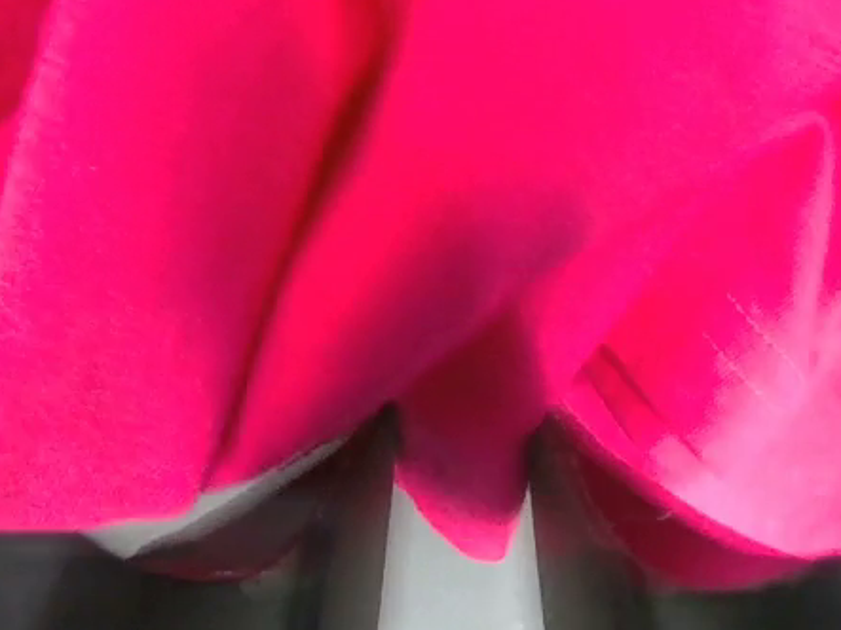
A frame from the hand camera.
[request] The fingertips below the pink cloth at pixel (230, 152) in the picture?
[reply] Yes
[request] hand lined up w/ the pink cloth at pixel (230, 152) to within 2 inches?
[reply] No
